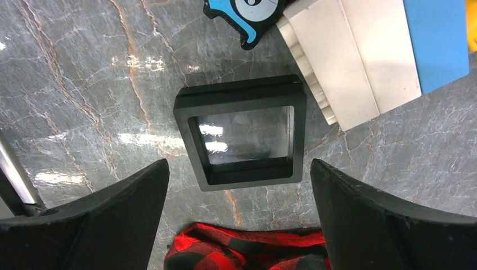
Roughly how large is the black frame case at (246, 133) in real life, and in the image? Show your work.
Physical span ≈ 6.8 cm
Endpoints: (184, 140), (304, 127)
Span in the image = sqrt((304 - 184)^2 + (140 - 127)^2) = 121 px
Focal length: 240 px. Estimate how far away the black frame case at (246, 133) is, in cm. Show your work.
Distance = focal length * physical span / span in the image = 240 * 6.8 / 121 = 13.5 cm
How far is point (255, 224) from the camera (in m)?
0.227
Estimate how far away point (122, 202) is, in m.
0.091
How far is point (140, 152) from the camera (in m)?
0.169
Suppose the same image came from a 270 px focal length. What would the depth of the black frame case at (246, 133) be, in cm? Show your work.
Distance = focal length * physical span / span in the image = 270 * 6.8 / 121 = 15.2 cm
